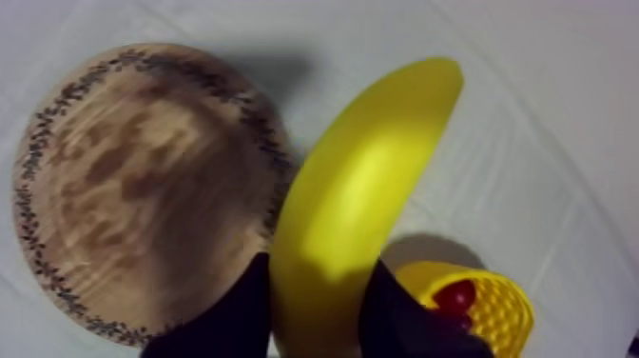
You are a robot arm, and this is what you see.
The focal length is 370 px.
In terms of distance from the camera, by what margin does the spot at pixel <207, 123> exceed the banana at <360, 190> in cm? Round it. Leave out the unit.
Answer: 25
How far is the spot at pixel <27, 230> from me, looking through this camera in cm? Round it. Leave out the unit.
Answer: 28
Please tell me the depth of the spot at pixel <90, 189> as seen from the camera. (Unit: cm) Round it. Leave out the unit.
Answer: 31
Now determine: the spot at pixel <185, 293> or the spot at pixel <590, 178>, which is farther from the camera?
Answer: spot at pixel <590, 178>
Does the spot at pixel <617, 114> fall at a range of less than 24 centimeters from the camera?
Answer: no
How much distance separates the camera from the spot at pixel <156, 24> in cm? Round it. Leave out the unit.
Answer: 32
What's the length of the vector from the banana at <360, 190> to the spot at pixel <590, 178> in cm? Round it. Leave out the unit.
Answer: 58
